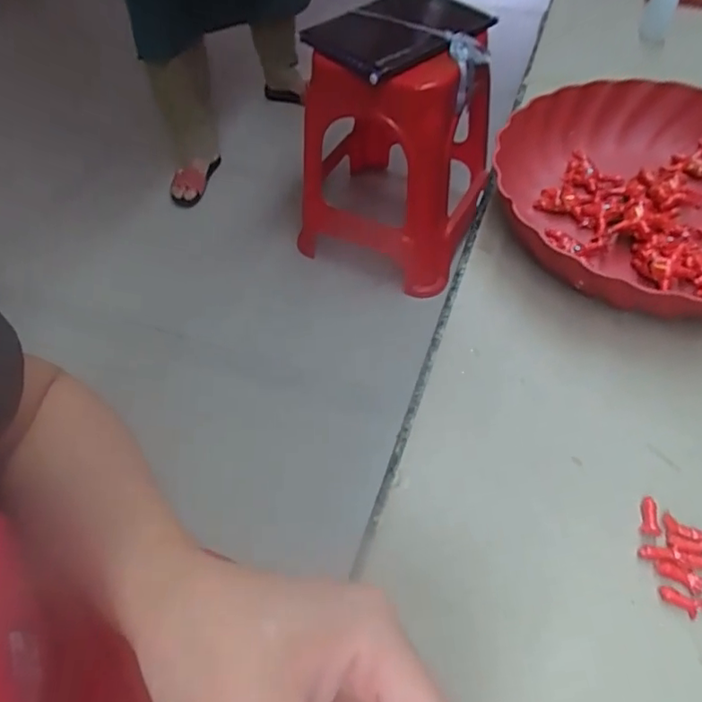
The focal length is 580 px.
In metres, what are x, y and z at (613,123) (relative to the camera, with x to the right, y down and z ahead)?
(0.224, -0.194, 0.484)

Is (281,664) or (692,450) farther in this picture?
(692,450)

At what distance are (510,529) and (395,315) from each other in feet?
3.600

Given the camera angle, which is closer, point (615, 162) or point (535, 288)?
point (535, 288)

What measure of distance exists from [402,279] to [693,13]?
2.557ft

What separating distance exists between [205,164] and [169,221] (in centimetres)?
23.2

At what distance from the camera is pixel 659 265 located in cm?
39.0

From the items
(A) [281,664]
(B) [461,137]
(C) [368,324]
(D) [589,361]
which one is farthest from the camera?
(C) [368,324]

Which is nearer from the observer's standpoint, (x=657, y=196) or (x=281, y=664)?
(x=281, y=664)

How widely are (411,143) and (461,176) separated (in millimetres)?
294

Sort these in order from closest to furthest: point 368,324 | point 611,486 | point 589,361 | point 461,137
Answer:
point 611,486 < point 589,361 < point 461,137 < point 368,324

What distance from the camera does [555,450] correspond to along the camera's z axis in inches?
13.24

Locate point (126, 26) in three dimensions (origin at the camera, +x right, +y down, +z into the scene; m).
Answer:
(-0.598, -0.866, 1.533)

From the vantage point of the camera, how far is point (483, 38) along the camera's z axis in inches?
40.84

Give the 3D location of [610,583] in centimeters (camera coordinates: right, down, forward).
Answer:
(13.2, 11.8, 29.3)

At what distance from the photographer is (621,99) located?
0.473 meters

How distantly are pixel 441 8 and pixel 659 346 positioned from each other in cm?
118.4

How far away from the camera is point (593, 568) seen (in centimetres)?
29.7

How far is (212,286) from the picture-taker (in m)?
1.681

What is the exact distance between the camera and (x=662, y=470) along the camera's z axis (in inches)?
12.68

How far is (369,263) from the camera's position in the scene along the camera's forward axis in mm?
1361

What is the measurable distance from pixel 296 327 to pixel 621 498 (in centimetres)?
138.6

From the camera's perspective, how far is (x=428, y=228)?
123.0 centimetres
